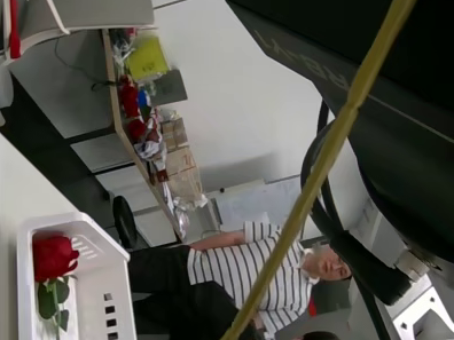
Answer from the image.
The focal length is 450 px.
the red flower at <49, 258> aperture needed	7.1 cm
